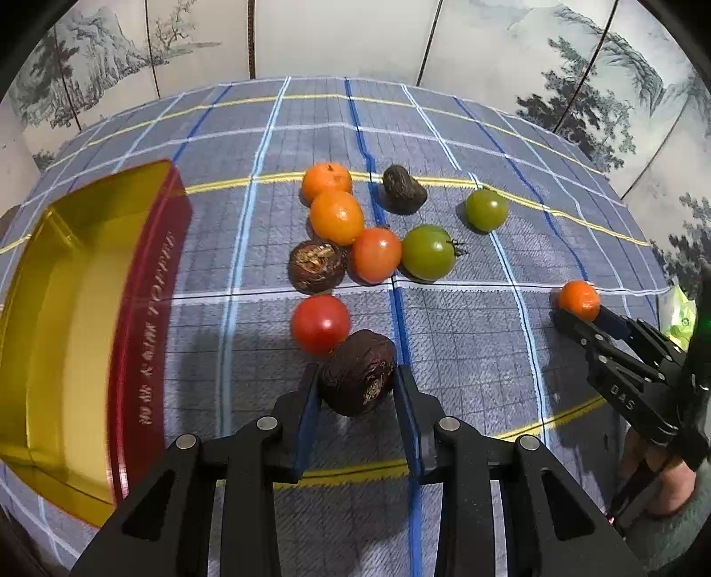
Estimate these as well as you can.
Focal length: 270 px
Need depth of the spot at pixel (356, 164) from the camera. In centimetres, please. Leave out the unit.
23.1

From where this photo was taken, how far away is the spot at pixel (426, 523)? In centimetres, please. Leave out the unit.
10.8

Give the depth of the spot at pixel (269, 393) relative to the camera. In centimetres, please. Leave out the unit.
13.4

How far into the scene is the spot at pixel (559, 213), counting from the camera? In centimetres, please. Leave out the unit.
25.5

Taking depth into account, what's the distance between the spot at pixel (559, 213) and the spot at pixel (426, 523)? In centimetres, please. Leave out the unit.
34.6

